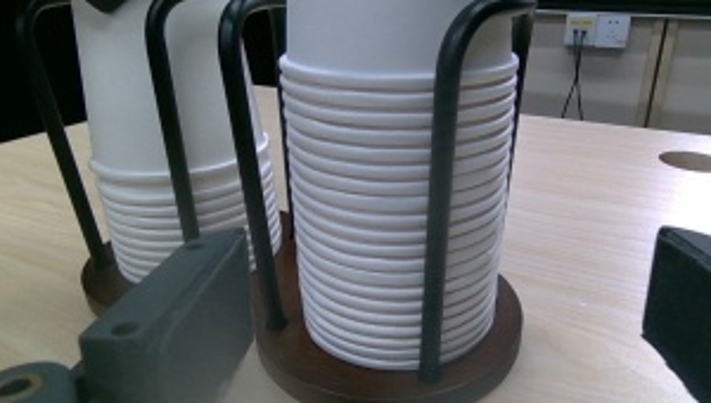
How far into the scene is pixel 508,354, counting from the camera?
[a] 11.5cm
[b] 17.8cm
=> b
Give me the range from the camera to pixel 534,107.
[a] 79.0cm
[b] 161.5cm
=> b
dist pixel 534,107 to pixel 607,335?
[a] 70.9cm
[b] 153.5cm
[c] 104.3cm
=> b
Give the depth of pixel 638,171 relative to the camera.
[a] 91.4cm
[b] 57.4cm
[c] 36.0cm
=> c
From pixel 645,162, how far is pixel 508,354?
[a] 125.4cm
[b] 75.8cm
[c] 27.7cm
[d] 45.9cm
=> c
